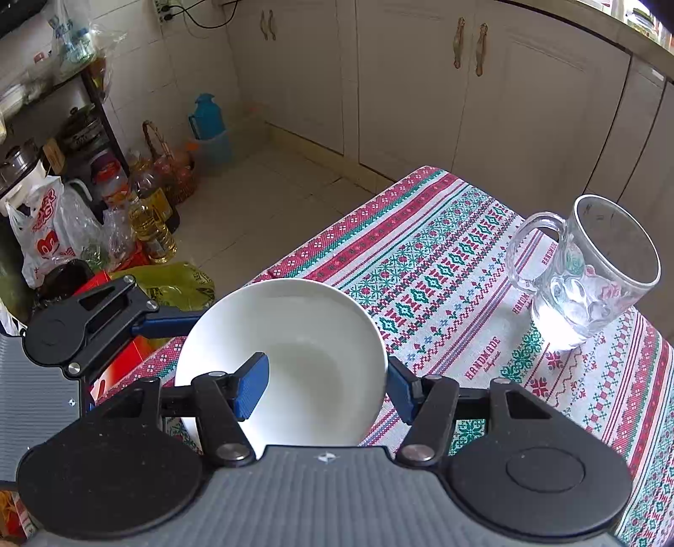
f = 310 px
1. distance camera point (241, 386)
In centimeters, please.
9.6 centimeters
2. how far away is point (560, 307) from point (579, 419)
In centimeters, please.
8.7 centimeters
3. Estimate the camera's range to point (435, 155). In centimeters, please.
84.0 centimeters
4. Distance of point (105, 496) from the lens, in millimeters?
37 millimeters
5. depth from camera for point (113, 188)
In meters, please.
1.006 meters
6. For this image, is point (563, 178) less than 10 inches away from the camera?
No
